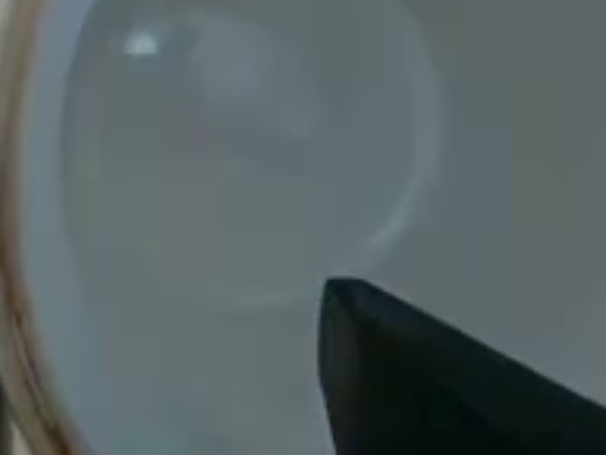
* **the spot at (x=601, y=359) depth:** 14.9 cm.
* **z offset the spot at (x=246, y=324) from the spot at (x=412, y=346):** 7.1 cm.
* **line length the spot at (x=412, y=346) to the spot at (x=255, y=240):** 7.5 cm.
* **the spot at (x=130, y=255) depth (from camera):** 15.9 cm.
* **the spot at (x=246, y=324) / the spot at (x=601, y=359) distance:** 5.0 cm.
